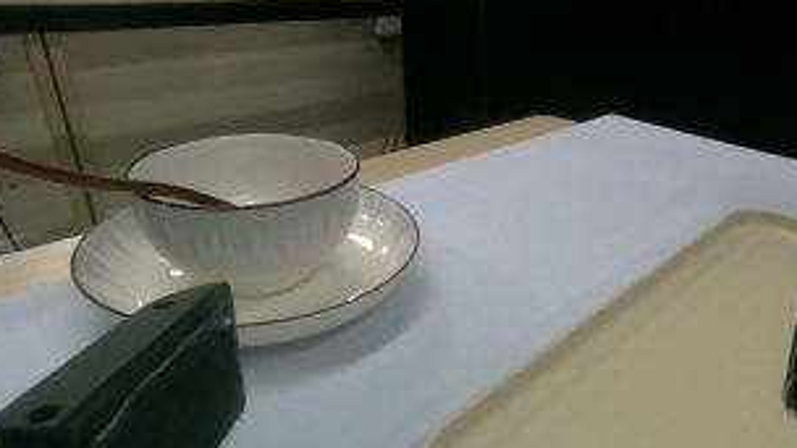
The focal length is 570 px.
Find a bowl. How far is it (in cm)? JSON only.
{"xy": [258, 244], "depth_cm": 26.1}
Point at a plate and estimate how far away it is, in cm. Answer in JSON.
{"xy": [127, 276], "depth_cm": 30.4}
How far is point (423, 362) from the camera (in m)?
0.28
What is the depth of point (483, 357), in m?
0.28
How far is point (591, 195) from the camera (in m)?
0.49
